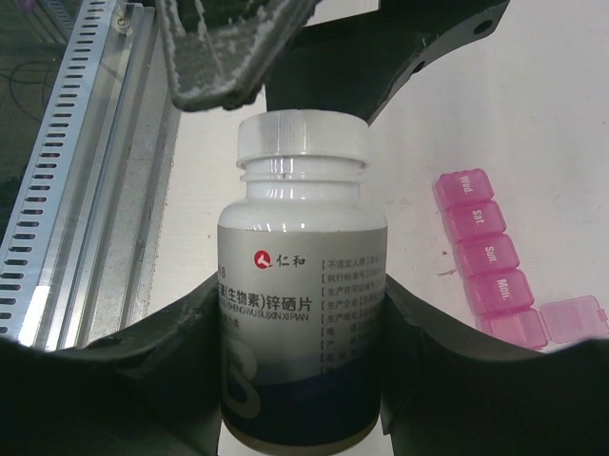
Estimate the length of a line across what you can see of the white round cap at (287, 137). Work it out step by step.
Actual size ~ 3.6 cm
Opposite edges: (238, 139), (368, 135)
Size in pixels = sqrt((368 - 238)**2 + (139 - 135)**2) = 130 px
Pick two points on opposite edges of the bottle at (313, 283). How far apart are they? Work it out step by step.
Actual size ~ 4.7 cm
Opposite edges: (219, 283), (384, 283)
Size in pixels = 384 - 219 = 165 px
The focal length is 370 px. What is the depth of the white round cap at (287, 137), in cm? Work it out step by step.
Distance from the camera = focal length * actual size / size in pixels = 370 * 3.6 / 130 = 10.2 cm
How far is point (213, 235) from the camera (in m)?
0.300
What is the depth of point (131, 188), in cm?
31.6
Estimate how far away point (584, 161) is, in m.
0.330
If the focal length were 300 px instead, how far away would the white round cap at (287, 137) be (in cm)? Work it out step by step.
Distance from the camera = focal length * actual size / size in pixels = 300 * 3.6 / 130 = 8.3 cm
